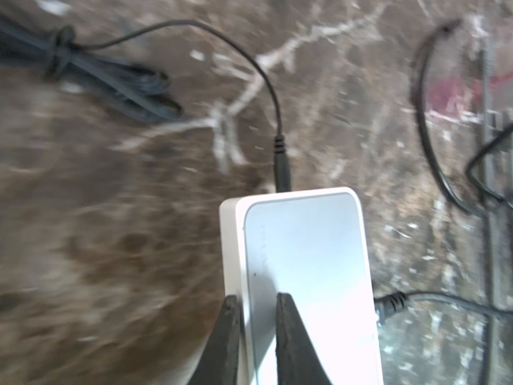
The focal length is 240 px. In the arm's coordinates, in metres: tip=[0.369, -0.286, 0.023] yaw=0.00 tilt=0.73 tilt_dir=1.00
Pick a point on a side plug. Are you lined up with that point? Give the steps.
Side plug: pixel (389, 301)
Where the gripper would land if lowered vertically: (254, 309)
Gap right in the picture ≈ 0.099 m
Gap up in the picture ≈ -0.017 m (measured in the arm's xy plane; from this camera angle, the point appears above the landing spot)
Picture right, in the arm's axes = (cos(yaw), sin(yaw)) = (cos(0.00), sin(0.00)) = (1.000, 0.000)
Picture up, in the arm's axes = (-sin(yaw), cos(yaw)) = (0.000, 1.000)
Move = gap right · picture right + gap up · picture up = 0.099 · (1.000, 0.000) + (-0.017) · (0.000, 1.000) = (0.099, -0.017) m
Target = tip + move = (0.369, -0.286) + (0.099, -0.017) = (0.468, -0.303) m
Length of the move = √(0.099² + (-0.017)²) = 0.100 m
Lined up (within 0.02 m)? 0.100 ≥ 0.02, so no
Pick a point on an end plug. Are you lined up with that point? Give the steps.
End plug: pixel (282, 168)
Where the gripper would land if lowered vertically: (254, 309)
Gap right in the picture ≈ 0.026 m
Gap up in the picture ≈ 0.056 m
Picture right, in the arm's axes = (cos(yaw), sin(yaw)) = (cos(0.00), sin(0.00)) = (1.000, 0.000)
Picture up, in the arm's axes = (-sin(yaw), cos(yaw)) = (0.000, 1.000)
Move = gap right · picture right + gap up · picture up = 0.026 · (1.000, 0.000) + 0.056 · (0.000, 1.000) = (0.026, 0.056) m
Target = tip + move = (0.369, -0.286) + (0.026, 0.056) = (0.395, -0.230) m
Length of the move = √(0.026² + 0.056²) = 0.062 m
Lined up (within 0.02 m)? 0.062 ≥ 0.02, so no
